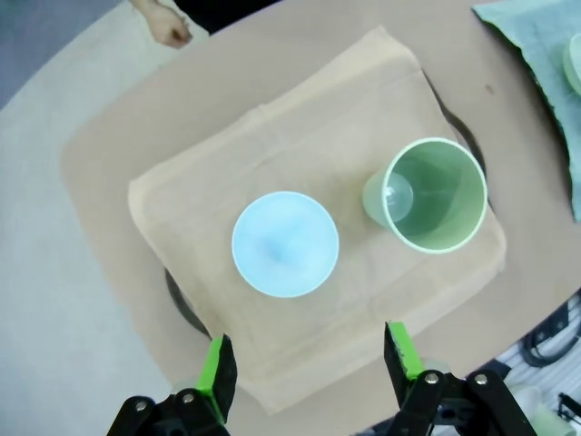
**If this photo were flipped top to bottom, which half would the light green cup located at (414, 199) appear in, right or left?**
Right

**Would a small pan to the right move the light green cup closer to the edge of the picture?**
No

